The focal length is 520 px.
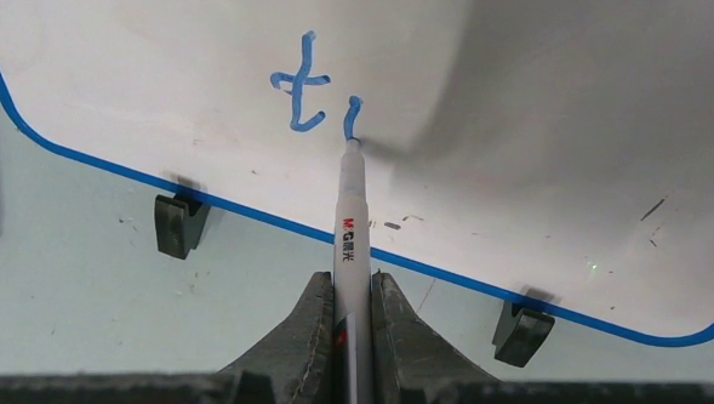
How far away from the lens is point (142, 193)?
245 mm

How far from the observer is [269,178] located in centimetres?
20.5

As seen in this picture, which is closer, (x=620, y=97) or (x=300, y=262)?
(x=620, y=97)

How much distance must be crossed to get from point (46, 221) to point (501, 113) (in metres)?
0.215

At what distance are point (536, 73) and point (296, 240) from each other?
0.133 metres

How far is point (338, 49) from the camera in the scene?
15.7 cm

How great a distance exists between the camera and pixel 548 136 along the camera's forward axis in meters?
0.158

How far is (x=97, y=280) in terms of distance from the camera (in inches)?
9.63

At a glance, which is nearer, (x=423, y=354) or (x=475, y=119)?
(x=423, y=354)

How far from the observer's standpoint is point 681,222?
6.52 inches

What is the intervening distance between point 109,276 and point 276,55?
0.147 meters

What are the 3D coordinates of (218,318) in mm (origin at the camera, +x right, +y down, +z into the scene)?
(-64, 54, 240)

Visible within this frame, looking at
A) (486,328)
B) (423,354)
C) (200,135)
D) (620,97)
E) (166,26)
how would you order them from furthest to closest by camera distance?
(486,328) > (200,135) > (166,26) > (620,97) > (423,354)

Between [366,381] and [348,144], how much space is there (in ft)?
0.301

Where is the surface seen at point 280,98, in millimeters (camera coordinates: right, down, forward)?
(-26, -34, 176)

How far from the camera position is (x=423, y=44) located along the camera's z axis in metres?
0.149

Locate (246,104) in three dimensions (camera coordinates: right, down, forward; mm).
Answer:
(-38, -33, 182)

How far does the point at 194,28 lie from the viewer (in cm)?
16.6

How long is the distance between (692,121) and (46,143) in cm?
24.4

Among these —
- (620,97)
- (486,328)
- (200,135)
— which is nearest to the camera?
(620,97)

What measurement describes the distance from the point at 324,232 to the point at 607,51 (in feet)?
0.410

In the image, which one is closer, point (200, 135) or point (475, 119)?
point (475, 119)

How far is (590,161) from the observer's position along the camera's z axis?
160 mm
